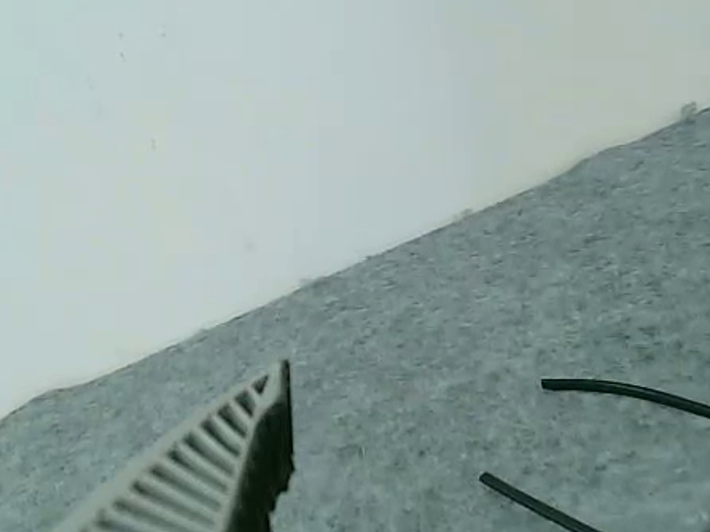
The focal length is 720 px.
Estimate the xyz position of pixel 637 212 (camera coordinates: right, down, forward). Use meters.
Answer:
(0.168, -0.032, 0.424)

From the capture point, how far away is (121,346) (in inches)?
18.41

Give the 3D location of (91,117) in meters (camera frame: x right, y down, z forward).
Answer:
(-0.151, -0.085, 0.413)

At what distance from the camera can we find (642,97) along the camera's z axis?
0.512 meters

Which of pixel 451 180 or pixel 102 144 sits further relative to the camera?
pixel 451 180

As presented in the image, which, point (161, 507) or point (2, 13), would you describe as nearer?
point (161, 507)

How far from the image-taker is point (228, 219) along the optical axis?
0.458 metres

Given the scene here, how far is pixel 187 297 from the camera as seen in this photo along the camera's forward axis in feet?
1.537

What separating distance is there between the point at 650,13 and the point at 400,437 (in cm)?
35.1

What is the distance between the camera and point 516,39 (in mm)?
469

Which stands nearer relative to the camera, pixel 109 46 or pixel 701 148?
pixel 109 46

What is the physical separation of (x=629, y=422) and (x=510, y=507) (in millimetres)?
61

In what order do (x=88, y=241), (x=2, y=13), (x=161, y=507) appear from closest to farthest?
(x=161, y=507)
(x=2, y=13)
(x=88, y=241)

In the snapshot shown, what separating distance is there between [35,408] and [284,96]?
252mm

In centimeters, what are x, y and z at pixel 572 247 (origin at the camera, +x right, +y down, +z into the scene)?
(12.6, -1.1, 41.5)

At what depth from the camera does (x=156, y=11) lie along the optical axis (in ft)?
1.320

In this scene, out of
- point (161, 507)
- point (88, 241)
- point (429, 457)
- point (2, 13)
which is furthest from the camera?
point (88, 241)

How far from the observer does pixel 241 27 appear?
16.47 inches

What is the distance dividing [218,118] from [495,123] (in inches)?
7.31

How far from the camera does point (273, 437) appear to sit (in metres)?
0.108

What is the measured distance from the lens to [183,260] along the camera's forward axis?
46.0 cm

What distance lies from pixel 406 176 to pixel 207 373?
0.182 m

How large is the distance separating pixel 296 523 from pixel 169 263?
0.697 feet
